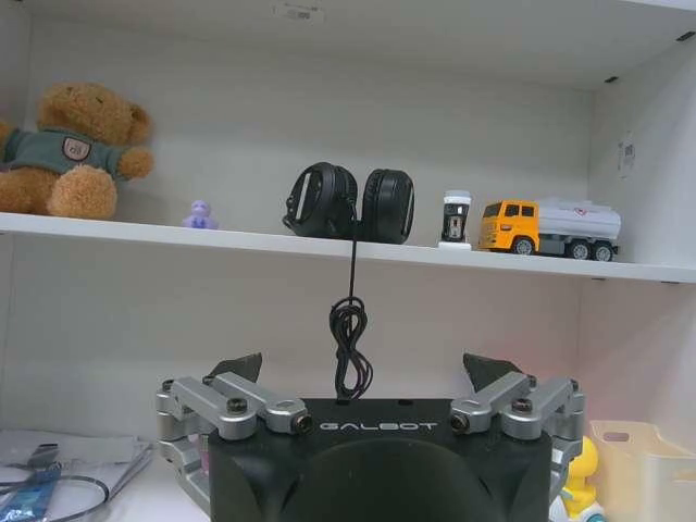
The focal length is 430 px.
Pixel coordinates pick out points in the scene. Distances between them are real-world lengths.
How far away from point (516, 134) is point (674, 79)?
0.23 meters

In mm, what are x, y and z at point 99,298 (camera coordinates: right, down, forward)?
(-387, 55, 674)

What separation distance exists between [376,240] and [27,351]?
0.58m

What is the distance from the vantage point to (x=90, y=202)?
48.4 centimetres

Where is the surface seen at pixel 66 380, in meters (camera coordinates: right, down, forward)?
(-0.438, 0.184, 0.672)

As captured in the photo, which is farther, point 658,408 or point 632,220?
point 632,220

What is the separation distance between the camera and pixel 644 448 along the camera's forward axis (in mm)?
588

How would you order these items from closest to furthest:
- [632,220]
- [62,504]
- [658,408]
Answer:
[62,504], [658,408], [632,220]

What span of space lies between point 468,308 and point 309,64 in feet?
1.62

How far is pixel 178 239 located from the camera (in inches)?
18.11

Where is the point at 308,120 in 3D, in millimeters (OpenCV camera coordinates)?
(-58, -241, 714)

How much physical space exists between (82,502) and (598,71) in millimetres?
960

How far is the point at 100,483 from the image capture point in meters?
0.52

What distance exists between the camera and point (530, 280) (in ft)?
2.47

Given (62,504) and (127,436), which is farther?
(127,436)

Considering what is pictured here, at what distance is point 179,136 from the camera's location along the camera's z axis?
2.264 feet

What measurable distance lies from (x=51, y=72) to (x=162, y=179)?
237 millimetres

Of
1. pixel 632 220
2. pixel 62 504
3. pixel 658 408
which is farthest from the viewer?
pixel 632 220

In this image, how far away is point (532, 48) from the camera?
2.119 feet

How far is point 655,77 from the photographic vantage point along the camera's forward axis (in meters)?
0.64

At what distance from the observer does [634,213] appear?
656 millimetres

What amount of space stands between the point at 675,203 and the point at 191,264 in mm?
719
